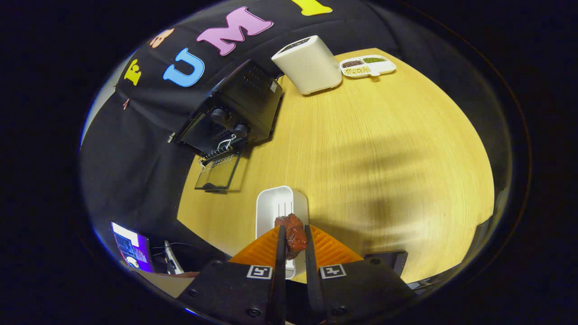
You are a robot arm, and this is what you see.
**Distance of point <333, 233> relative to point <177, 206>? (Unit: cm)**
122.2 cm

**i need the depth for point <216, 79>
(Unit: cm)**
61.6 cm

**For my depth test, please say which of point <280, 200> and point <333, 233> is the farther object.**
point <280, 200>

**Please identify which of point <177, 206> and point <290, 63> is nearest the camera.**
point <290, 63>

